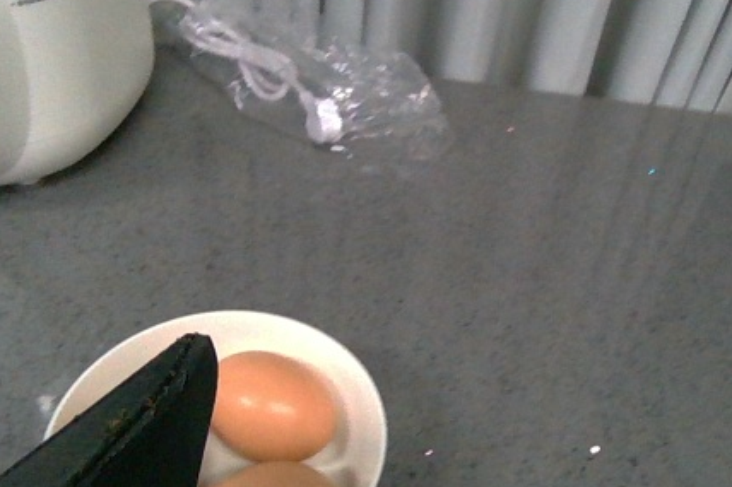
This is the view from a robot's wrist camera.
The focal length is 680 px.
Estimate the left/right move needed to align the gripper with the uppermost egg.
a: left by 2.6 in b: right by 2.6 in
a
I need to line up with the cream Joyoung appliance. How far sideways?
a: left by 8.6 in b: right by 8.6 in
a
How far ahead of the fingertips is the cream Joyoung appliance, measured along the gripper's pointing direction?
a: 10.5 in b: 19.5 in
a
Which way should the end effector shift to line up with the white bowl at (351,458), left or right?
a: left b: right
a
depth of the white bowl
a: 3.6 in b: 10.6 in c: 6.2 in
b
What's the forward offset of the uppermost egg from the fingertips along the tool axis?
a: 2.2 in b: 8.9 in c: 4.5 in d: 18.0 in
c
